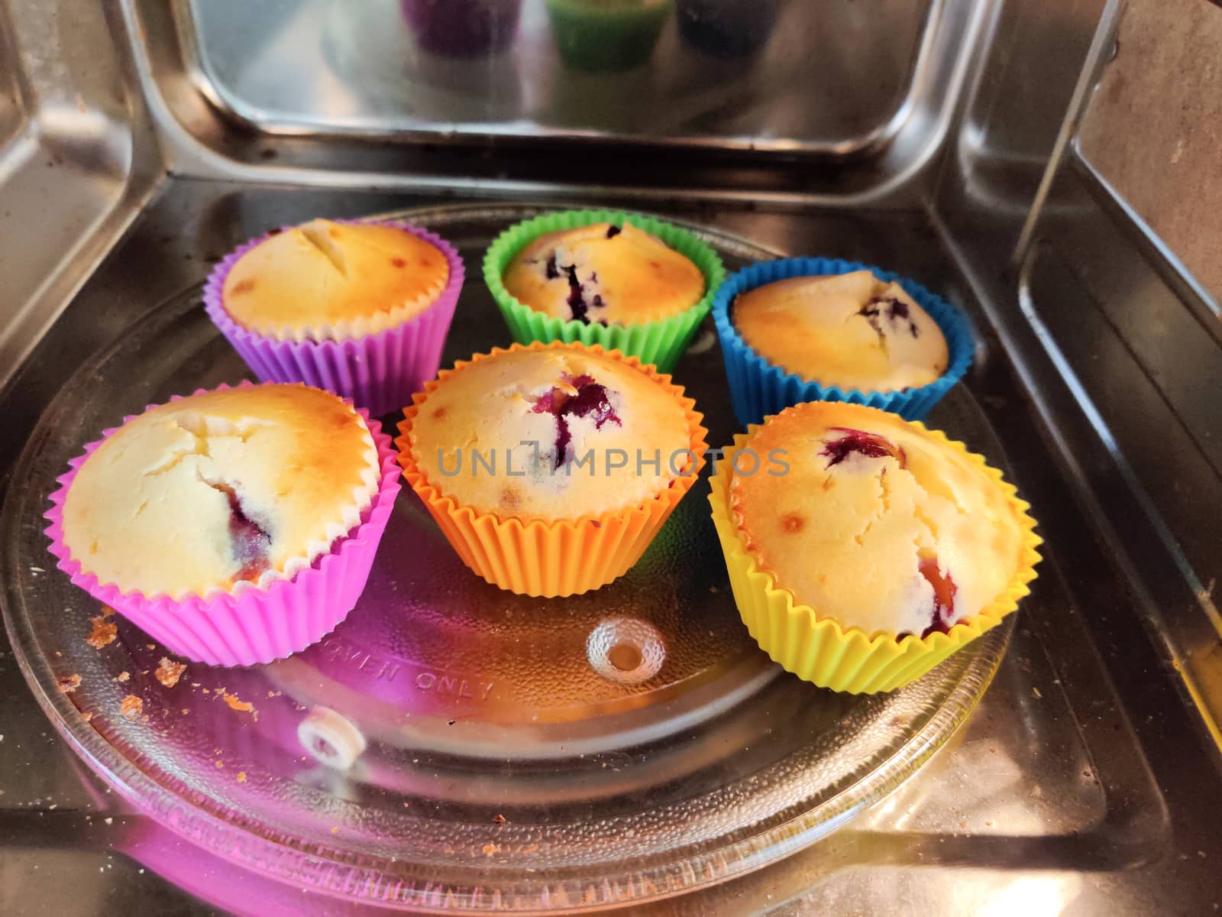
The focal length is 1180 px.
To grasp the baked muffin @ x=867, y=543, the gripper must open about 0.071 m.
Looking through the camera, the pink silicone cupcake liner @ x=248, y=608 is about 0.244 m away.
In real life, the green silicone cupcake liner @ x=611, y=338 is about 0.064 m long.
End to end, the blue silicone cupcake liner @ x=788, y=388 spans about 0.066 m.
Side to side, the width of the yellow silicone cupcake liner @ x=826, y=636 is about 0.060 m.
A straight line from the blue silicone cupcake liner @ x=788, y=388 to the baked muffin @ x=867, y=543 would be 0.065 m long.
